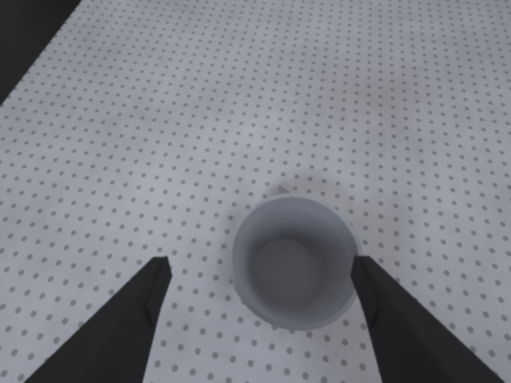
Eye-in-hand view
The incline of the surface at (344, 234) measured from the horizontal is 80 degrees.
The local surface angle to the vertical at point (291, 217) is 12 degrees.
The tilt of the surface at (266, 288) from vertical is 90 degrees.
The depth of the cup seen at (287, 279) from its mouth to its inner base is 4.3 cm.
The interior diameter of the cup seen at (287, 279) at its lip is 5.6 cm.
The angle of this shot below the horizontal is 65 degrees.
